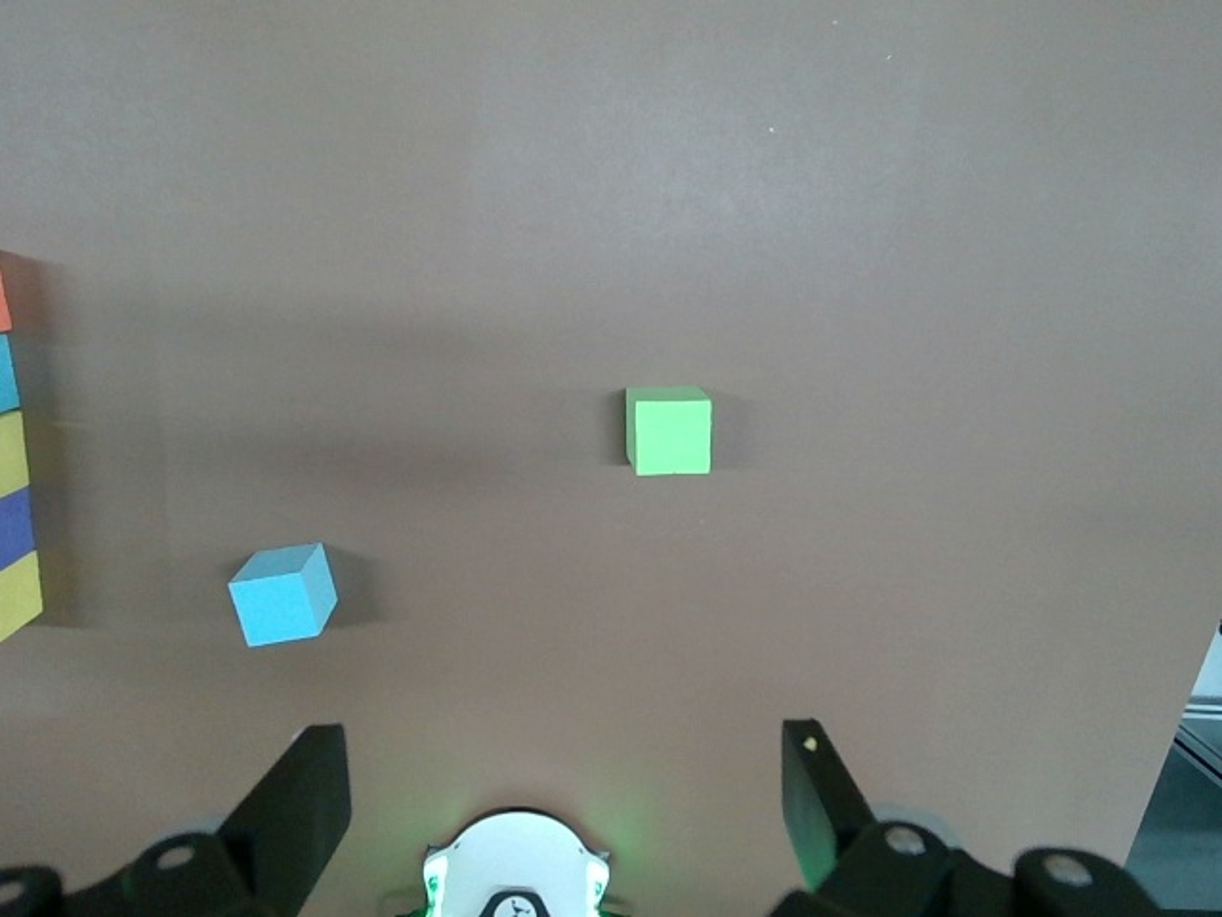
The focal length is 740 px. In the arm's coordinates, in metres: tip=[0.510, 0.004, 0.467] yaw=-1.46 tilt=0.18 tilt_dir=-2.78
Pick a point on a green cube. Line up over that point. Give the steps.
Green cube: pixel (669, 419)
Going straight down, the gripper lands at: (571, 372)
Gap right in the image ≈ 0.074 m
Gap up in the image ≈ -0.027 m
Image right, in the arm's axes = (cos(yaw), sin(yaw)) = (cos(-1.46), sin(-1.46)) = (0.111, -0.994)
Image up, in the arm's axes = (-sin(yaw), cos(yaw)) = (0.994, 0.111)
Move = gap right × image right + gap up × image up = 0.074 × (0.111, -0.994) + (-0.027) × (0.994, 0.111) = (-0.019, -0.077) m
New position = tip + move = (0.510, 0.004) + (-0.019, -0.077) = (0.491, -0.073) m
Length of the move = √((-0.019)² + (-0.077)²) = 0.079 m
Already lined up (within 0.02 m)? 0.079 ≥ 0.02, so no
